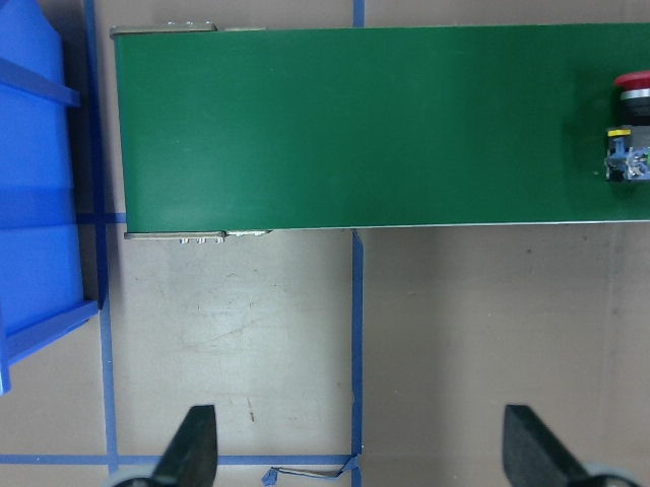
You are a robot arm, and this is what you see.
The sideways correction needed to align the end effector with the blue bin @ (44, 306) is 24.2 centimeters left.
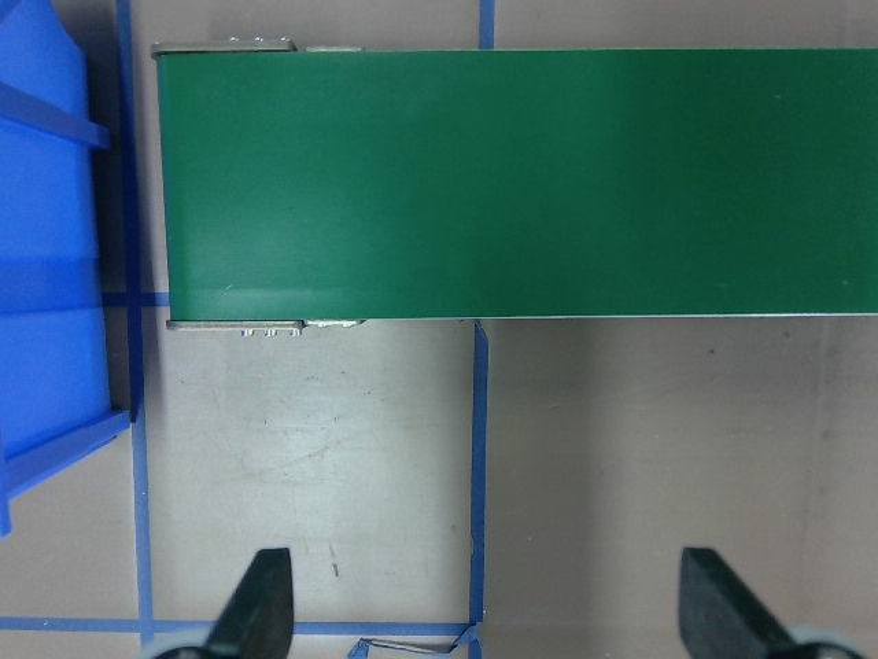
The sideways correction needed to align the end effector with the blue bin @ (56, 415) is 24.4 centimeters left.
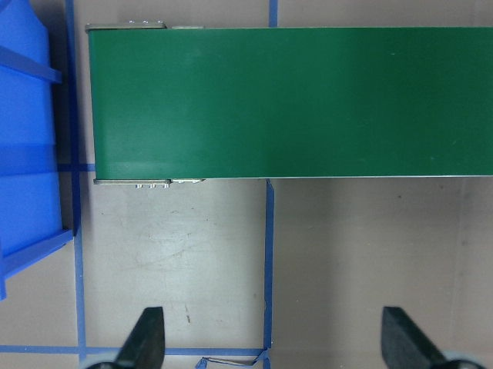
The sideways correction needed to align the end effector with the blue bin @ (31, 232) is 24.4 centimeters left.
